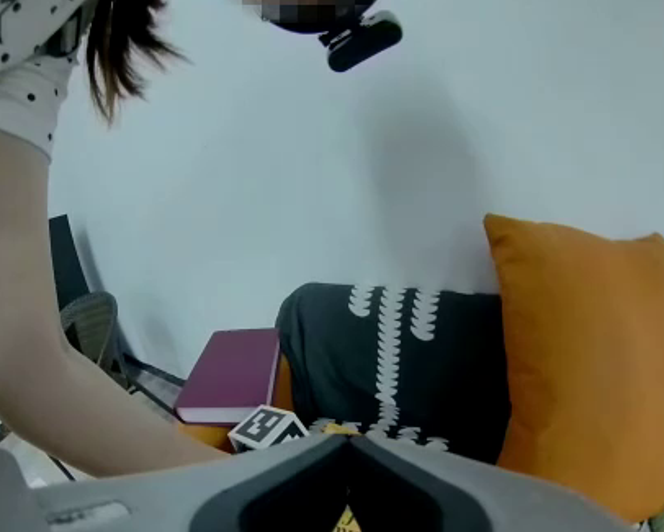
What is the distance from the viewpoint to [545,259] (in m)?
0.257

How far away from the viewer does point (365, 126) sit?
43.7cm

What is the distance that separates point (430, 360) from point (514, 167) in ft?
1.246

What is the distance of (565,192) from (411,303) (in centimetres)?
35.1

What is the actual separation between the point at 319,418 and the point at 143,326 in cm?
93.4

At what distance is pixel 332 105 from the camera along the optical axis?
446 millimetres

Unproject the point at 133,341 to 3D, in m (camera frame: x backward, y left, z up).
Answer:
(-1.044, 1.024, -0.343)

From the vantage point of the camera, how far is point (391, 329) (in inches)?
17.73

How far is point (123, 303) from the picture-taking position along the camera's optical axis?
970 millimetres

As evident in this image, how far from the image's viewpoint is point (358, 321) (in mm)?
477

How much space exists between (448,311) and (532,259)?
0.601ft

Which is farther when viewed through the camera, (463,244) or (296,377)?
(296,377)

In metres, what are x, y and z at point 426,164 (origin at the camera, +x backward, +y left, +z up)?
(-0.416, -0.163, 0.185)

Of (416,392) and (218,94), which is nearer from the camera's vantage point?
(416,392)

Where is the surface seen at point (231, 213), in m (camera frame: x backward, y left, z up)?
(-0.601, 0.249, 0.134)

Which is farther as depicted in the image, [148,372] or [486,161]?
[148,372]

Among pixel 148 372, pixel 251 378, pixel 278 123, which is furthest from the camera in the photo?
pixel 148 372

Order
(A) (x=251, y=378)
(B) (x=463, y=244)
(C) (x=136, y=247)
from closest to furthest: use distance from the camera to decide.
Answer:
(A) (x=251, y=378)
(B) (x=463, y=244)
(C) (x=136, y=247)

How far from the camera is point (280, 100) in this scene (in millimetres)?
478

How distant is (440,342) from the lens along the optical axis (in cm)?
41.1

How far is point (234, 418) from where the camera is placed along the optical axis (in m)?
0.311

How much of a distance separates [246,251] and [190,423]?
0.412 meters

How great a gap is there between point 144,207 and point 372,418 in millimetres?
923
